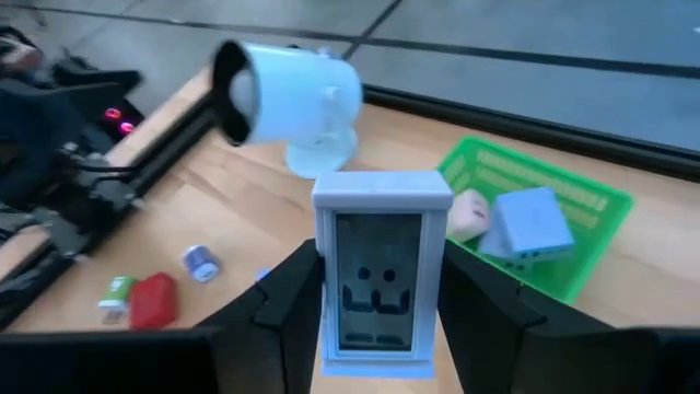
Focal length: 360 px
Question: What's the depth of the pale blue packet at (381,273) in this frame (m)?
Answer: Approximately 0.097 meters.

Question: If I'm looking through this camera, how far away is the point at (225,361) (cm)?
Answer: Approximately 4.0 centimeters.

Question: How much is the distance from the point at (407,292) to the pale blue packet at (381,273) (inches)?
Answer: Approximately 0.4 inches.

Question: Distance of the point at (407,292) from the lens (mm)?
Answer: Approximately 99 millimeters.

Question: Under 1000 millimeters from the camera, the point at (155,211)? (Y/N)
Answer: Y.

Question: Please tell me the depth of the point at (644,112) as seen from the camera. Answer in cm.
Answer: Approximately 131.3 centimeters.

